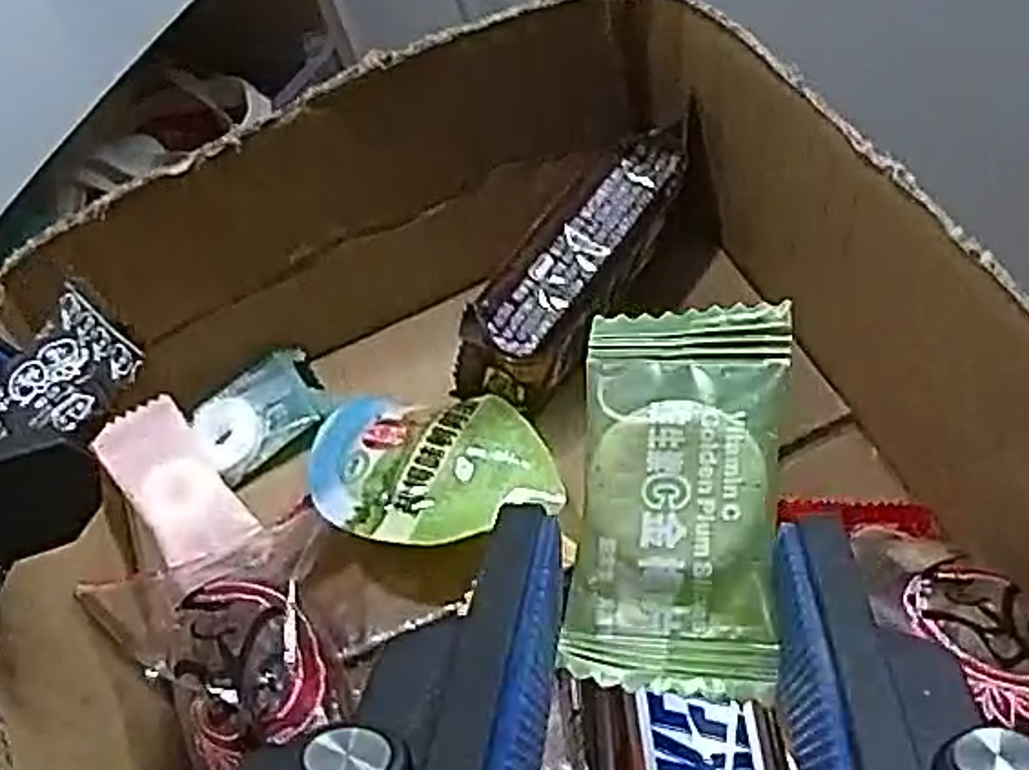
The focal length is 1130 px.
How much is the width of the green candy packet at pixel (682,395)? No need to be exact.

Around 0.02 m.

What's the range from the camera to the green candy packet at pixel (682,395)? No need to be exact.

Around 0.13 m.

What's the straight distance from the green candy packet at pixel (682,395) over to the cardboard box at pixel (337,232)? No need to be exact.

Around 0.14 m.

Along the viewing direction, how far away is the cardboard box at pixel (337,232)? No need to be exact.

Around 0.25 m.

